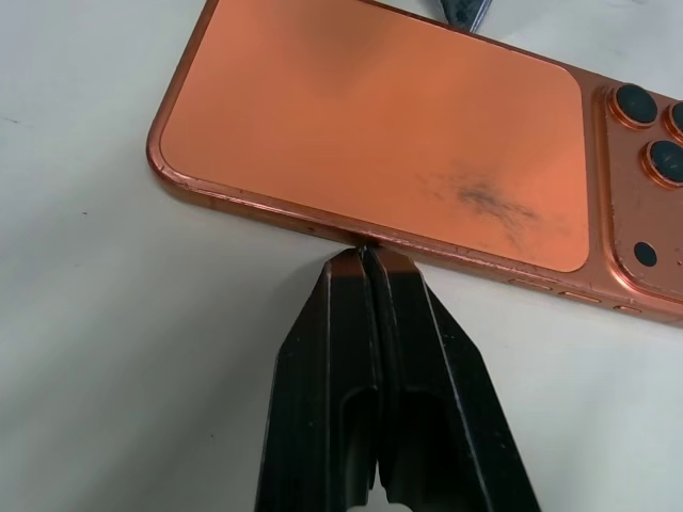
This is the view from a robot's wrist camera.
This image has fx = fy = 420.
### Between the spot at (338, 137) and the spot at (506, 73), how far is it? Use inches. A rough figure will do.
2

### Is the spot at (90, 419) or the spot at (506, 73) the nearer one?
spot at (90, 419)

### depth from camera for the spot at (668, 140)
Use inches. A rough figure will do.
5

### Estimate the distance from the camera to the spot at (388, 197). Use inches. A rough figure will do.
4

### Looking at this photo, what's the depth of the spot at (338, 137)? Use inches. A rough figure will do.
4

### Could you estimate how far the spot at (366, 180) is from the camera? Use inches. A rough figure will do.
4

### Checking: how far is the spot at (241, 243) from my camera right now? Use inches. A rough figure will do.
4

